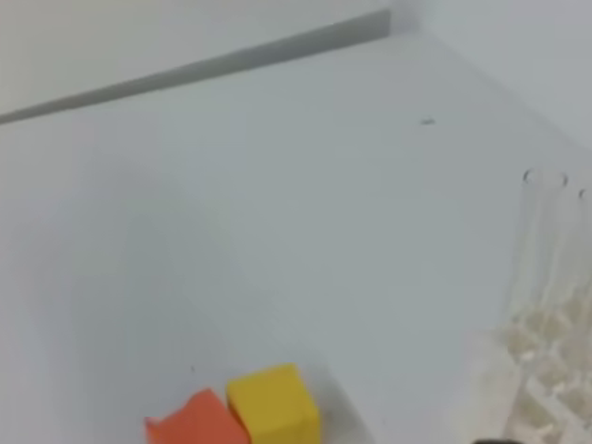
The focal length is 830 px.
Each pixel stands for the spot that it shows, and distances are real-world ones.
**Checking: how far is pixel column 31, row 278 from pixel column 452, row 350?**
I get 25.0 cm.

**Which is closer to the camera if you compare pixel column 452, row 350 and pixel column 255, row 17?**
The closer one is pixel column 452, row 350.

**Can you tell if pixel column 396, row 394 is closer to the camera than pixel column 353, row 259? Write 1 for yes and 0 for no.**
1

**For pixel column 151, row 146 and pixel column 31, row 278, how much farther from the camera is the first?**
Around 11.3 cm, I think.

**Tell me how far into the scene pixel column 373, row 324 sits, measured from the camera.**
Looks like 47.1 cm.

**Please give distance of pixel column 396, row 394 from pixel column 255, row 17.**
Just about 45.4 cm.

